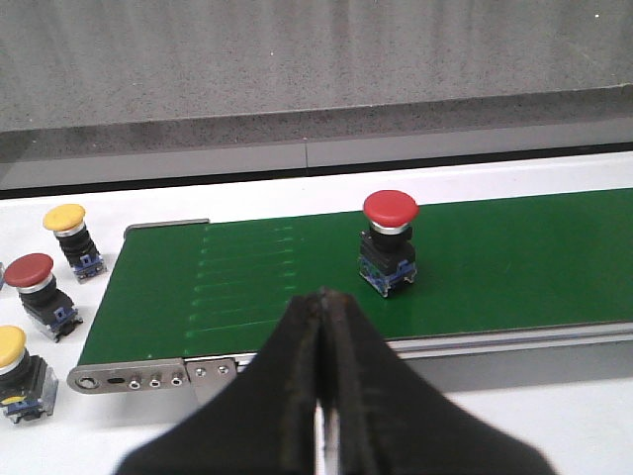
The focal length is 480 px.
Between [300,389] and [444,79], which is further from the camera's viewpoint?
[444,79]

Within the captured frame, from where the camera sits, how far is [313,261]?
40.4cm

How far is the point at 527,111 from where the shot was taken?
0.582 m

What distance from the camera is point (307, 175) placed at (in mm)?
637

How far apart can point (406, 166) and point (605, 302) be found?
1.056ft

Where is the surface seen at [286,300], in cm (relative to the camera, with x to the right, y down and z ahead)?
(-2.4, 6.5, 37.2)

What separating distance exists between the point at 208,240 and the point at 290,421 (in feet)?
1.239

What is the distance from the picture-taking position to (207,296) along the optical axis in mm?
381

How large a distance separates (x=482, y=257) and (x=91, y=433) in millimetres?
332

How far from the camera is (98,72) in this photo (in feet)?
2.261

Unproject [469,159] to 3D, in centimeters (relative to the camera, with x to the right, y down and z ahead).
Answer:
(19.7, -7.2, 63.2)

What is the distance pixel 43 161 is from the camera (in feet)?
1.964

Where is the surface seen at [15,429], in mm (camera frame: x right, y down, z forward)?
(-232, 164, 374)

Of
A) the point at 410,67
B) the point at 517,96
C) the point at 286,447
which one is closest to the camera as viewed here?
the point at 286,447

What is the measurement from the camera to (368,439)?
0.064 meters

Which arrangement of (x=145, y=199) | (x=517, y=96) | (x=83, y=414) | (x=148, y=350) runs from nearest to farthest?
(x=148, y=350), (x=83, y=414), (x=517, y=96), (x=145, y=199)

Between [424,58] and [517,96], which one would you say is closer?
[517,96]

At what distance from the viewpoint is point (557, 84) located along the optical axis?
1.903 ft

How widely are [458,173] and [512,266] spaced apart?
25.0 cm

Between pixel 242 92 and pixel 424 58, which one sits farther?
pixel 424 58

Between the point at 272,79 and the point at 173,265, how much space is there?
0.324m

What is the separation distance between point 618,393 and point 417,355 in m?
0.162

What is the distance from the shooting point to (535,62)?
0.634 m
